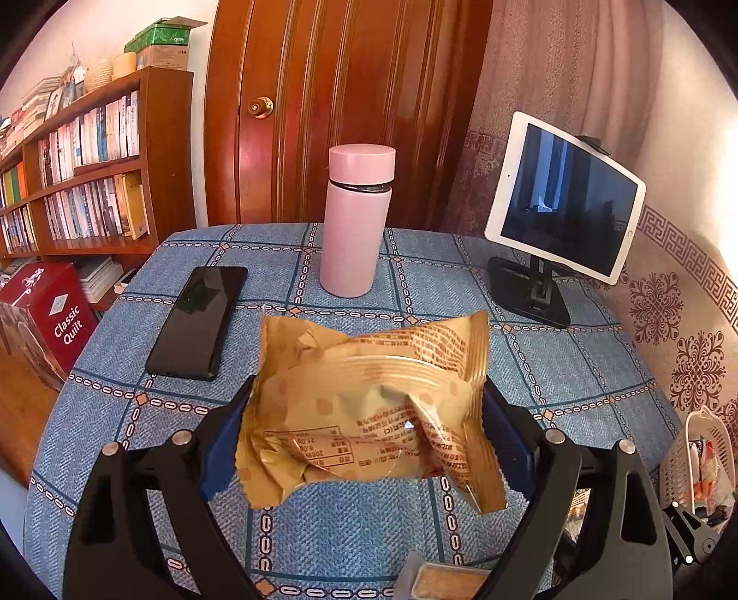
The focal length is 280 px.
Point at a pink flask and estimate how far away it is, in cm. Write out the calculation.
Location: (353, 222)
Opposite edges: (324, 218), (385, 223)
Size in the image = √((385 − 324)² + (223 − 218)²) = 61 px
True size ≈ 6.1 cm
Distance from the camera = focal length × true size ÷ size in the image = 280 × 6.1 ÷ 61 = 28.0 cm
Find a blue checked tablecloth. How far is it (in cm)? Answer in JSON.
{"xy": [577, 369], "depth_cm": 27.2}
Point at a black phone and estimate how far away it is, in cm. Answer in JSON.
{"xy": [199, 321], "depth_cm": 24.8}
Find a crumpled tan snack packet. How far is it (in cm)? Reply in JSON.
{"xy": [369, 406], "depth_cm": 7.9}
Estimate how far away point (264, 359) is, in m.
0.10
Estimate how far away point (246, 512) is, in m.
0.14
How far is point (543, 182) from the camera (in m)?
0.27
